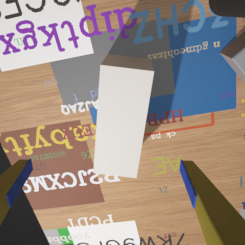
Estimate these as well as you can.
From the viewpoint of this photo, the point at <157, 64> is 24 cm away.
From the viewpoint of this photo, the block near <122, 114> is 20 cm away.
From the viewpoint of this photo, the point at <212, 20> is 22 cm away.
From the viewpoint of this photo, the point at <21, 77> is 25 cm away.
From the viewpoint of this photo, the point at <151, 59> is 23 cm away.
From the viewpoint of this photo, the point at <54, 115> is 27 cm away.
